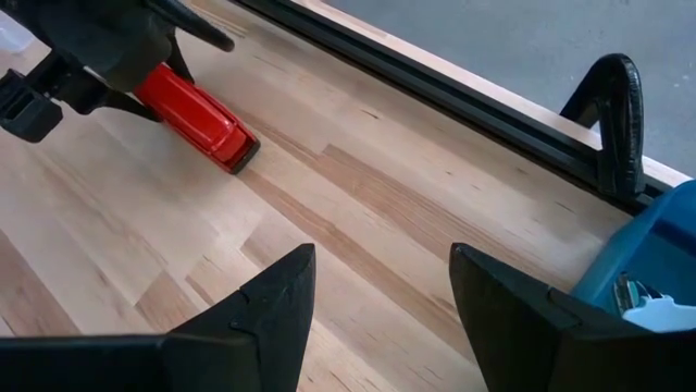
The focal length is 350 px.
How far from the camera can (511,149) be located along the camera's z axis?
26.2 centimetres

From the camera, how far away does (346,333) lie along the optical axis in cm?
24.8

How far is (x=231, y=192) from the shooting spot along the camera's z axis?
11.81 inches

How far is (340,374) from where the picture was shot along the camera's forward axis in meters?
0.240

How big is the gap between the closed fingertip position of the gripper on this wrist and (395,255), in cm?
15.1

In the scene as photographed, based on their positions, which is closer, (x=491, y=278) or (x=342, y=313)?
(x=491, y=278)

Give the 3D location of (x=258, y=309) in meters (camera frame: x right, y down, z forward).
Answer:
(-0.018, 0.021, 0.065)

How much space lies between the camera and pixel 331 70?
0.316 meters

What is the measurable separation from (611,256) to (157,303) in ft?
1.053

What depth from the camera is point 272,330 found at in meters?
0.065

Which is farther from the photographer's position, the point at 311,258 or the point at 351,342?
the point at 351,342

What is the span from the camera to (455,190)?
0.860 ft

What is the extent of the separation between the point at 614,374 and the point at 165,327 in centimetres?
30.4

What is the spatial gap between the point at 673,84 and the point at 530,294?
57.45 inches

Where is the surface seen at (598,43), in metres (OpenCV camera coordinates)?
(0.837, -0.527, 1.188)

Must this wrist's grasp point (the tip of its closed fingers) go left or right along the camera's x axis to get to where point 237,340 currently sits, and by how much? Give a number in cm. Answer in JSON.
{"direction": "left", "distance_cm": 2.8}

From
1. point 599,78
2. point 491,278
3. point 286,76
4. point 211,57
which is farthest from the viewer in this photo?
point 211,57

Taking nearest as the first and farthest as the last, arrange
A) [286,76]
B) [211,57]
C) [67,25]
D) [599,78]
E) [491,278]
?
1. [491,278]
2. [67,25]
3. [599,78]
4. [286,76]
5. [211,57]

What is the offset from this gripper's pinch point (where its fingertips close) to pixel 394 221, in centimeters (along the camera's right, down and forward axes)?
(1.9, 0.0, 15.5)

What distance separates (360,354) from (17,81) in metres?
0.314

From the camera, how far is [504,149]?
0.865 ft

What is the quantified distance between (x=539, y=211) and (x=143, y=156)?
34.6 cm

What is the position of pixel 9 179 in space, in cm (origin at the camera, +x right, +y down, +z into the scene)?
(-35.5, -1.8, 35.7)

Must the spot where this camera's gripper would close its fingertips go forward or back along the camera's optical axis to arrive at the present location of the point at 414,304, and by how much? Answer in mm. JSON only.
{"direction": "forward", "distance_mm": 135}

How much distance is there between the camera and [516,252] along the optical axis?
0.241 meters

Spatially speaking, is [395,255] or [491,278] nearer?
[491,278]

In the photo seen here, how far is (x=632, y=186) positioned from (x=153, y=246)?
35.5 cm
